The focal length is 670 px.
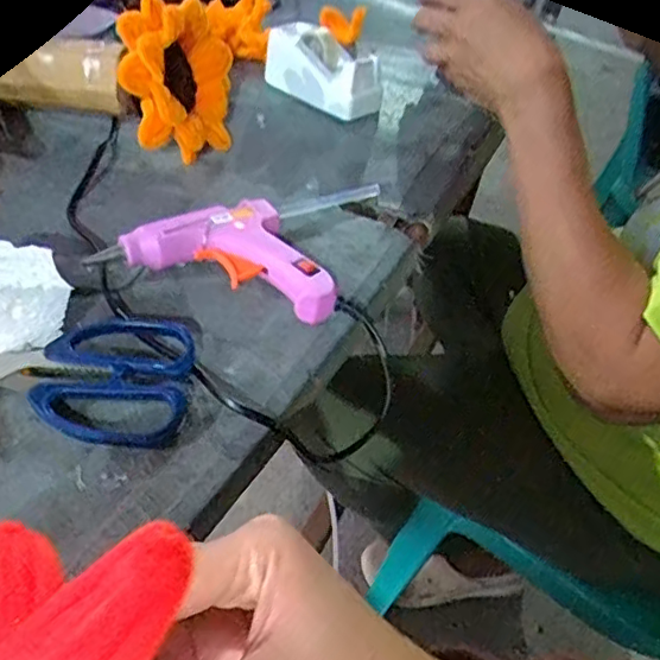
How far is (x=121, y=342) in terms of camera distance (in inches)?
14.36

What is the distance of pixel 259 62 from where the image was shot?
0.58m

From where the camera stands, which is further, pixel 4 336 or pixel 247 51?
pixel 247 51

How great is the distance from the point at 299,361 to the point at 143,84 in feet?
0.72

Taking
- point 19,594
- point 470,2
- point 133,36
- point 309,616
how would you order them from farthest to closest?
point 470,2
point 133,36
point 309,616
point 19,594

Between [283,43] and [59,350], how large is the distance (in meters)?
0.33

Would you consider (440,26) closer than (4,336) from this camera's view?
No

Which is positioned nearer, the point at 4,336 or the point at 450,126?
the point at 4,336

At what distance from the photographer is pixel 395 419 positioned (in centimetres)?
71.1

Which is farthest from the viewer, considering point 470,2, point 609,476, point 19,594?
point 609,476

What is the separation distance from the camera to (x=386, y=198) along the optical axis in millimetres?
478

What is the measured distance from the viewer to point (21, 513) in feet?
0.96

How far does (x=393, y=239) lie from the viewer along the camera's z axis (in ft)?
1.45

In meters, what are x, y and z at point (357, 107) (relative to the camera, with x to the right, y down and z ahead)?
(0.022, -0.179, 0.536)

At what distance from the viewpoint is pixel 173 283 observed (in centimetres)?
40.6

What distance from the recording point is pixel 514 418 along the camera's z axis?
666mm

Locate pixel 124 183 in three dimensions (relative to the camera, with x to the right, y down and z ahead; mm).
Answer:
(-146, -104, 474)

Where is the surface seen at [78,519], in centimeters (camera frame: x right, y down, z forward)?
(-11.0, 8.3, 29.2)

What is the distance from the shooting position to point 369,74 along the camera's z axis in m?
0.53

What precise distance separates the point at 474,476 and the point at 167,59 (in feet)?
1.60

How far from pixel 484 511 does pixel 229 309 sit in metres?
0.43

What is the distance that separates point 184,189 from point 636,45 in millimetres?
552

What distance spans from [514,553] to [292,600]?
577mm
